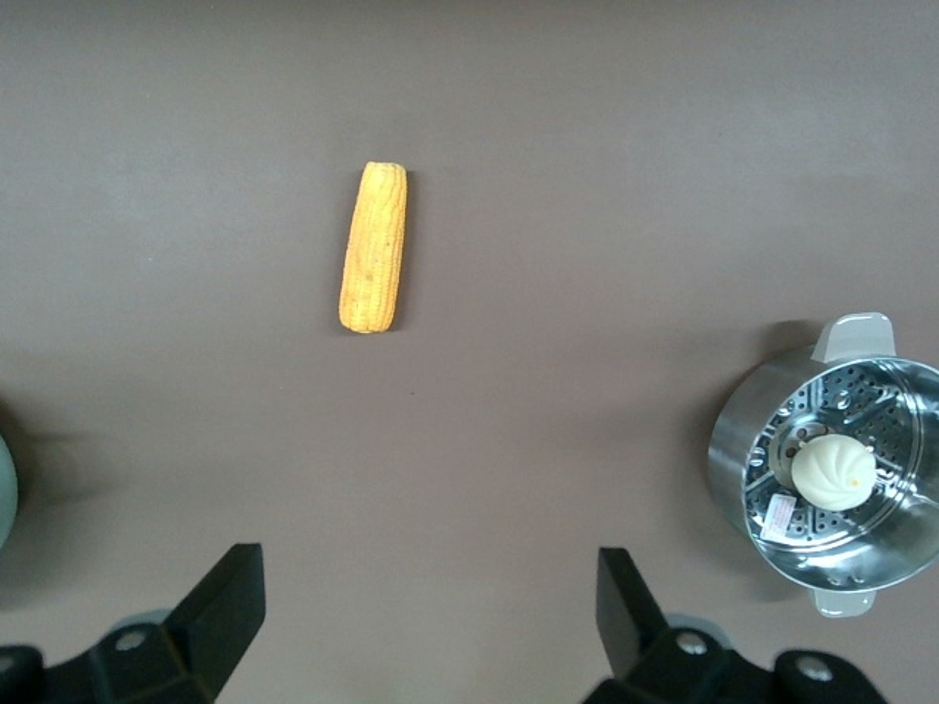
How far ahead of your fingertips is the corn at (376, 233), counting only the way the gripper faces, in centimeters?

35.9 cm forward.

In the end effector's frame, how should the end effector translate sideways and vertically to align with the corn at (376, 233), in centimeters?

Move 7.2 cm left and 12.6 cm up.

